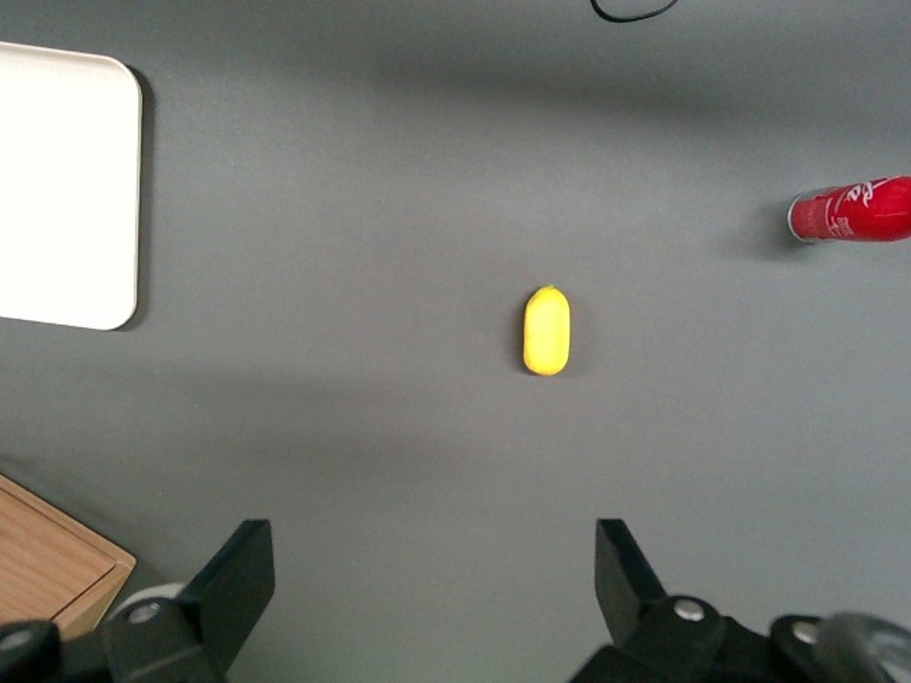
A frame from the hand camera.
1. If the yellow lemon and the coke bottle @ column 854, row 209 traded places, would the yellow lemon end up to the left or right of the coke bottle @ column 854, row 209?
Right.
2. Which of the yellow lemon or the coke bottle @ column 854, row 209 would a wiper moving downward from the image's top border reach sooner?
The coke bottle.
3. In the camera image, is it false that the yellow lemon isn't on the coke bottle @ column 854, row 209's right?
No.
